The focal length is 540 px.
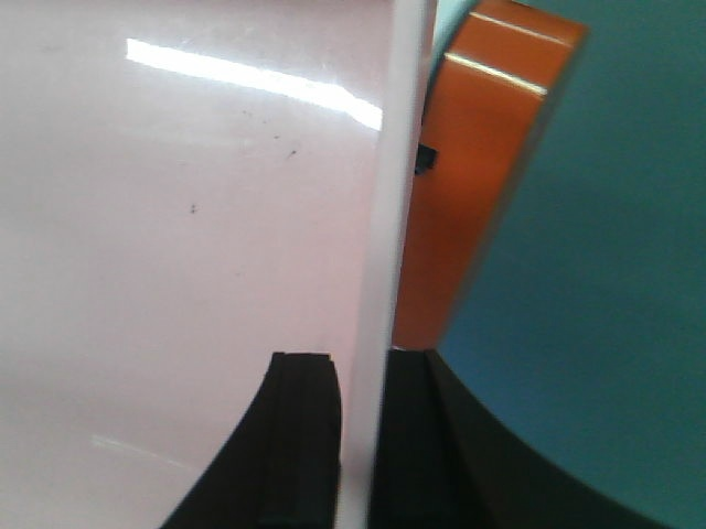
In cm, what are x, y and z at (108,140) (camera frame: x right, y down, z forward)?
(-8.7, -3.8, 19.9)

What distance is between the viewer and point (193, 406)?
7.44 inches

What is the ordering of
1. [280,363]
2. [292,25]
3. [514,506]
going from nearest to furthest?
[514,506] → [280,363] → [292,25]

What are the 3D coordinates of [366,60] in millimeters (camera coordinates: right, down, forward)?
(5, -58, 173)

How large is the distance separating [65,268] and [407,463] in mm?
168

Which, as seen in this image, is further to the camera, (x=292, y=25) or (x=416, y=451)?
(x=292, y=25)

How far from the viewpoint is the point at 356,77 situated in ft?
0.581

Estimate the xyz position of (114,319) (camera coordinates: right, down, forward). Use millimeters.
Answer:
(-85, 27, 199)

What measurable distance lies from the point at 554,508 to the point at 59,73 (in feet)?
0.680

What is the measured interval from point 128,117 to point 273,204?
62 mm

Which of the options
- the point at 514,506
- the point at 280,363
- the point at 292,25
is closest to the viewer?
the point at 514,506

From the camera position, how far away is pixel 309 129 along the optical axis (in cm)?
18.7

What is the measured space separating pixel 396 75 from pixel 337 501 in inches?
3.07

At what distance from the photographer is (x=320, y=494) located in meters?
0.068

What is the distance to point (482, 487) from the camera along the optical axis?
6.6 cm

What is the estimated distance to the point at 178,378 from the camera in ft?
0.630

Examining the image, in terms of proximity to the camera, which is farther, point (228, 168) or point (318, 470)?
point (228, 168)

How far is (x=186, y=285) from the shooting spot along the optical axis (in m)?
0.196

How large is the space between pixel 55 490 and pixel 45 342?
0.165ft

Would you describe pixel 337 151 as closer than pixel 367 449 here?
No

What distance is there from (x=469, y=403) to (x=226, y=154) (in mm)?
133

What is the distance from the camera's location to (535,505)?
64mm

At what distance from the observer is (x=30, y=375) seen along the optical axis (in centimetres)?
19.2
